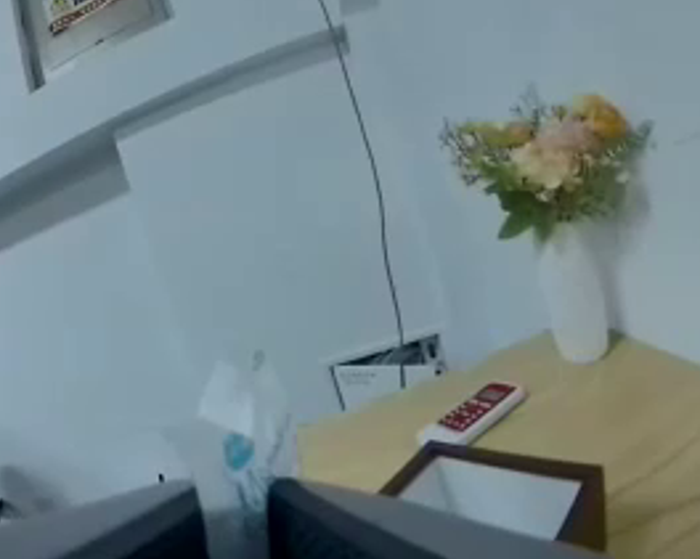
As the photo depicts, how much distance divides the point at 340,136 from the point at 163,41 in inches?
20.49

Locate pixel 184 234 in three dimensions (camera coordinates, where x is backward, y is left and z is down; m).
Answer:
(-0.950, 0.415, -0.117)

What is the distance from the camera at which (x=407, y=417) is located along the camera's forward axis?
0.531 metres

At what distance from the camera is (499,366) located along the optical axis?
56.7 centimetres

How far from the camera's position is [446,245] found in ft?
3.218

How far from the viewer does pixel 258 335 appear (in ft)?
3.293

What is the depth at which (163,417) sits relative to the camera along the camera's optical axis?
107.6 centimetres

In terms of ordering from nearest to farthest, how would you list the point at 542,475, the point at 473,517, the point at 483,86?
the point at 542,475, the point at 473,517, the point at 483,86

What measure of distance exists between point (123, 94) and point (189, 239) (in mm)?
424

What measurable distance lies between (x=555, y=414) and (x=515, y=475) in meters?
0.211

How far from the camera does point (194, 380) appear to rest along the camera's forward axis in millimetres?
994

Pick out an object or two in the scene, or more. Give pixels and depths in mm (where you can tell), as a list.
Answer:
- box (499,488): 258 mm
- tissue (247,520)

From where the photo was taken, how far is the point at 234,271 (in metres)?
0.976

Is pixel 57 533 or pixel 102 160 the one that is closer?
pixel 57 533

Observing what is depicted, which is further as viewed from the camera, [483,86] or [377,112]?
[377,112]

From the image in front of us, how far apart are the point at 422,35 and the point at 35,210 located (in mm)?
1163

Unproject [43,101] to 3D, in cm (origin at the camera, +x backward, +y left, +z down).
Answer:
(-83.0, 80.9, -50.6)

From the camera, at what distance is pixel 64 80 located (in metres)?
0.832
